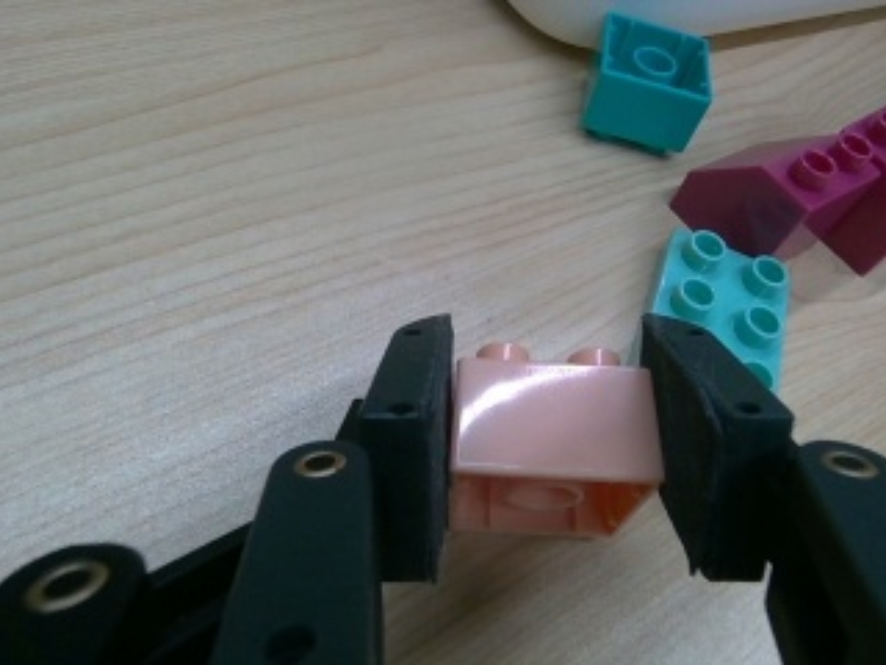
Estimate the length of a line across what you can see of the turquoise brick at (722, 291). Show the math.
Physical size ≈ 3.3 cm
Edge pixels: (663, 253), (784, 331)
Size in the image = √((784 - 663)² + (331 - 253)²) = 144 px
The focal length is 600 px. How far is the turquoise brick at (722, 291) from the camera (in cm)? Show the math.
Depth = focal length × physical size / size in the image = 600 × 3.3 / 144 = 13.8 cm
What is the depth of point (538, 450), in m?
0.086
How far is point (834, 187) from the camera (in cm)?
14.2
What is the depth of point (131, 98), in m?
0.155
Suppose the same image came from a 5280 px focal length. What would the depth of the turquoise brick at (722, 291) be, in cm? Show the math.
Depth = focal length × physical size / size in the image = 5280 × 3.3 / 144 = 121.0 cm
